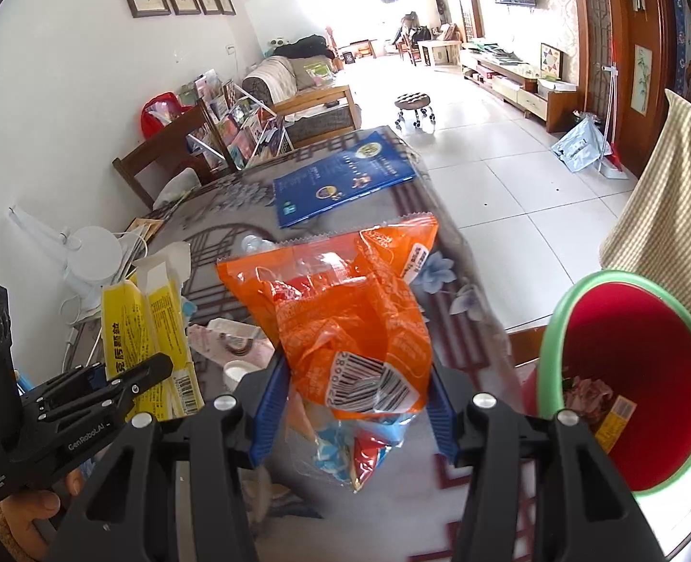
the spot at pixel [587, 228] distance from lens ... 44.8 inches
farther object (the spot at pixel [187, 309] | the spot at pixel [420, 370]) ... the spot at pixel [187, 309]
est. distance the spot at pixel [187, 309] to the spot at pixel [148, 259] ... 7.9 inches
